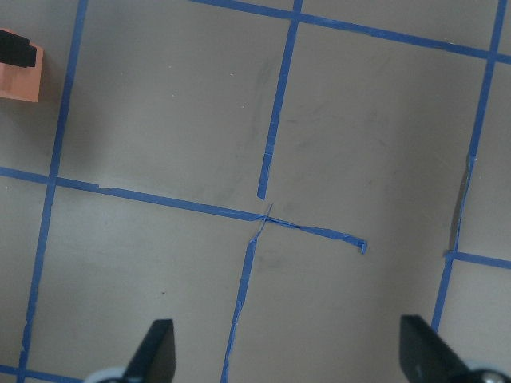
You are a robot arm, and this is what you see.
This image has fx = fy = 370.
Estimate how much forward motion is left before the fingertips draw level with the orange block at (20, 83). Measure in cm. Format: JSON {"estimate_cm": 26}
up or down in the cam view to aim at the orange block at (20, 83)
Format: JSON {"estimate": "up"}
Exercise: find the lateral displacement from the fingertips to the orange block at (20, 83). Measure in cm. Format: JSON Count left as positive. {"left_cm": 27}
